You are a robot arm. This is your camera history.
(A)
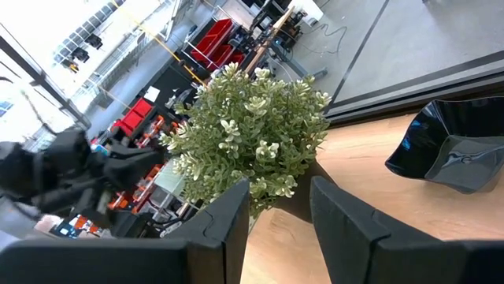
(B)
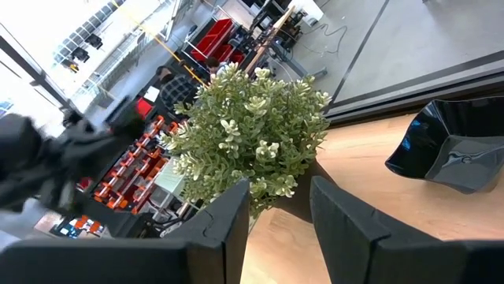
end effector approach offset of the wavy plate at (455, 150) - 13.4 cm
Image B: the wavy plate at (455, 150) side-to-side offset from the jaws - right by 18.8 cm
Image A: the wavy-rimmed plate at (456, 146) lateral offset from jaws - right by 19.0 cm
